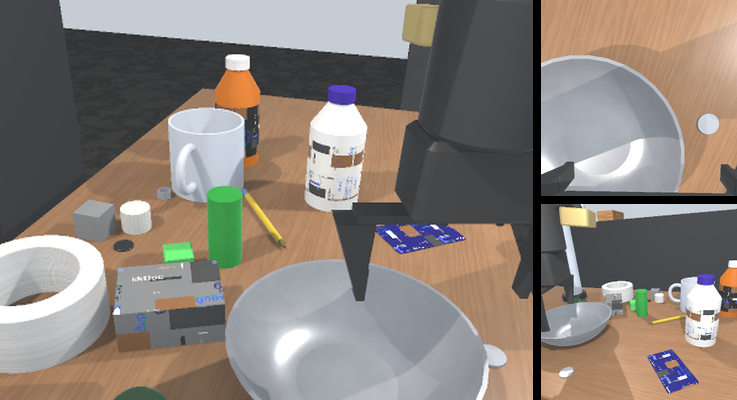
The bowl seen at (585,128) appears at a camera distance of 23.1 cm.
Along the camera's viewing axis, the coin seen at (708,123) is 22.5 cm out.
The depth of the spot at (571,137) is 23.3 cm.
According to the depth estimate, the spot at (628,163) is 23.1 cm from the camera.
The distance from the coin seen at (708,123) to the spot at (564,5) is 19.5 cm.
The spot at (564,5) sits 22.6 cm from the camera.
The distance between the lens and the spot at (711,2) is 21.7 cm.
